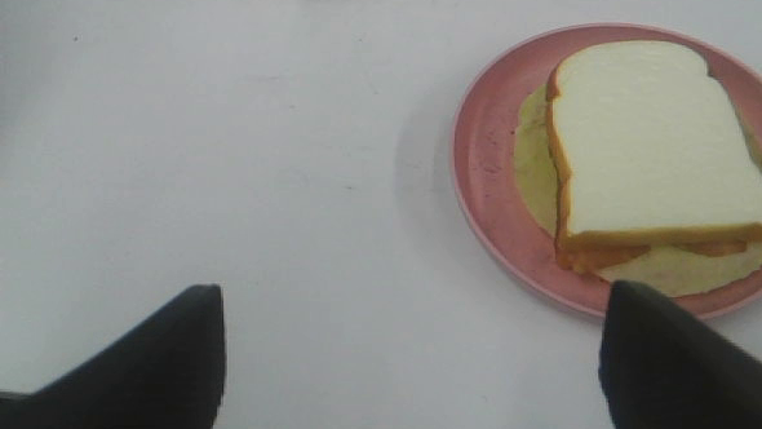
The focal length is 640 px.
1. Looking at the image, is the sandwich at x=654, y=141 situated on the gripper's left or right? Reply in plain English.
right
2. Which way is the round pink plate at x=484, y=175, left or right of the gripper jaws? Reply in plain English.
Pretty sure it's right.
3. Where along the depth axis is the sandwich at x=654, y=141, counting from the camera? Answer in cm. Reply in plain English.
35.1 centimetres, roughly.
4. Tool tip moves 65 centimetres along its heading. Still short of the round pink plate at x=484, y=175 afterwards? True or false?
false
